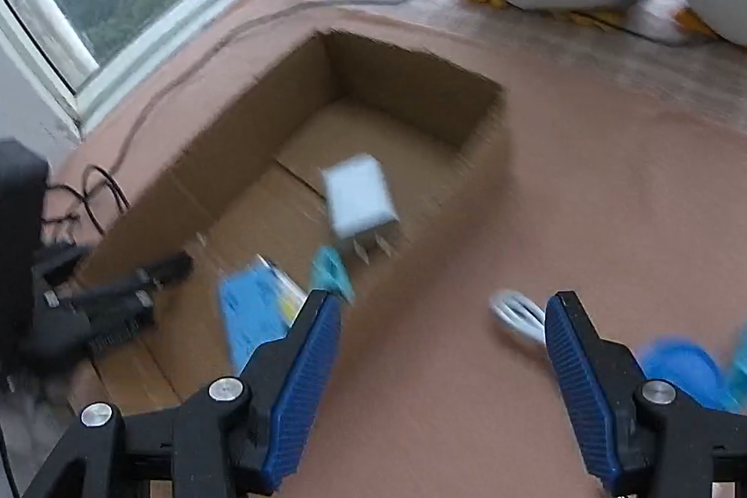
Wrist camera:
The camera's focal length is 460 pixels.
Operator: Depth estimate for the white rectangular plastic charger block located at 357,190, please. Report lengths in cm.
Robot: 26.3
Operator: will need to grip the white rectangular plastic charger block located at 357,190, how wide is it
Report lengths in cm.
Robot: 3.6
